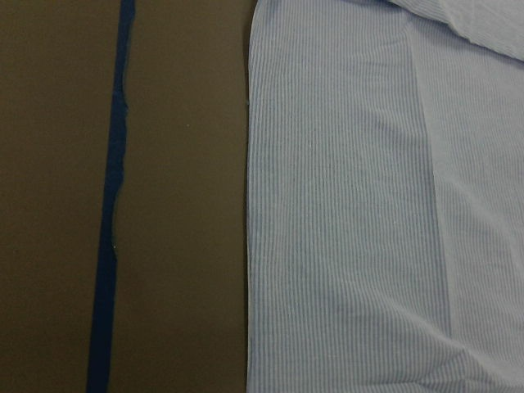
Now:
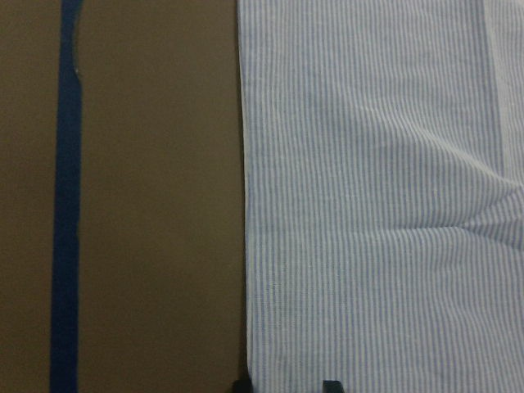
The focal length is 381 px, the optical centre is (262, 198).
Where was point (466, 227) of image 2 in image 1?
[422, 383]
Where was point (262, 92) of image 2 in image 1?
[264, 268]
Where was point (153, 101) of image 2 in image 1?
[177, 277]
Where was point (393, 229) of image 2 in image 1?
[365, 385]
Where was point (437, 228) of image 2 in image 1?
[400, 384]
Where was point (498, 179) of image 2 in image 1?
[446, 344]
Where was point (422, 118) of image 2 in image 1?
[388, 288]
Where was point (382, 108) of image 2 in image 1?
[358, 280]
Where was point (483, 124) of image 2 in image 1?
[435, 294]
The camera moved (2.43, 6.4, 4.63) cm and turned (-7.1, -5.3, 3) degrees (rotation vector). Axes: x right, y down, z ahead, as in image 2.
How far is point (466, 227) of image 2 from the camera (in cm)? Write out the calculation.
Same point in image 1: (422, 383)
Lens distortion: small
Corrected for the turn = (422, 383) rotated by (7.1, 5.3, -3) degrees = (464, 325)
Shift in y = 325 − 227 = 98 px
Pixels from centre = 325 − 198 = 127 px
Depth = (focal length × move down − pixels from centre × move ahead) / shift = (381 × 6.4 − 127 × 4.63) / 98 = (2438.4 − 588.01) / 98 = 1850.39 / 98 = 18.9 cm
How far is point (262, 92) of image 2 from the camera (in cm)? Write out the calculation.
Same point in image 1: (264, 268)
Lens distortion: small
Corrected for the turn = (264, 268) rotated by (7.1, 5.3, -3) degrees = (302, 219)
Shift in y = 219 − 92 = 127 px
Pixels from centre = 219 − 198 = 21 px
Depth = (focal length × move down − pixels from centre × move ahead) / shift = (381 × 6.4 − 21 × 4.63) / 127 = (2438.4 − 97.23) / 127 = 2341.17 / 127 = 18.4 cm
